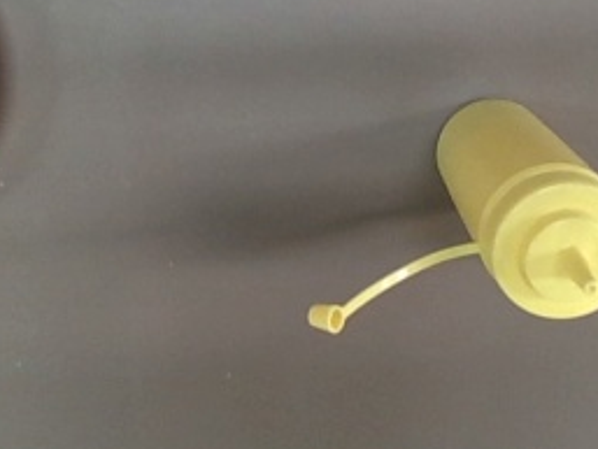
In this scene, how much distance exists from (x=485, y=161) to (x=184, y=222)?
0.638 ft

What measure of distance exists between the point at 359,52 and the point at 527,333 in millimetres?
207

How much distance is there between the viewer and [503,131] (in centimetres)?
45.3

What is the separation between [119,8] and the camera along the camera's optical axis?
0.499 metres

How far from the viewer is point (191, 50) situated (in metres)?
0.506

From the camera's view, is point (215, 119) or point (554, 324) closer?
point (215, 119)

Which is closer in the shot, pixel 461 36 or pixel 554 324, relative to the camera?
pixel 461 36

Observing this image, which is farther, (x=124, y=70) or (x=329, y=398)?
(x=329, y=398)

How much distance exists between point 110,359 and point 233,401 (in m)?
0.082

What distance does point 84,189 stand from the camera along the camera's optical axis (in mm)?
535

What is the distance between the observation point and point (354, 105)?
20.34 inches

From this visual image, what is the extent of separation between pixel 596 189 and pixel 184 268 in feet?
0.873

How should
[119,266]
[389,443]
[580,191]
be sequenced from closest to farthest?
[580,191] < [119,266] < [389,443]

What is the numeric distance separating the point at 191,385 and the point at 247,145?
0.161 meters

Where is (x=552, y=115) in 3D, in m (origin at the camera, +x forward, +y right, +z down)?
(0.519, 0.148, -0.064)

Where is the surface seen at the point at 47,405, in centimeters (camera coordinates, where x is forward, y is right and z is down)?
(58.5, -16.0, 11.5)

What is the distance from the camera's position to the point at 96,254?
1.801ft

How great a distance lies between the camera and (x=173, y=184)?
1.749ft

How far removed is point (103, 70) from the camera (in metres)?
0.511

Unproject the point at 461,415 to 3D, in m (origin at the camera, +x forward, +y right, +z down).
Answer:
(0.586, 0.105, 0.121)

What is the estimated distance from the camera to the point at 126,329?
56.6cm

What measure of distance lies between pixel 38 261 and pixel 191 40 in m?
0.166

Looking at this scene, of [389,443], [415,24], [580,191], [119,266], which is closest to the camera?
[580,191]
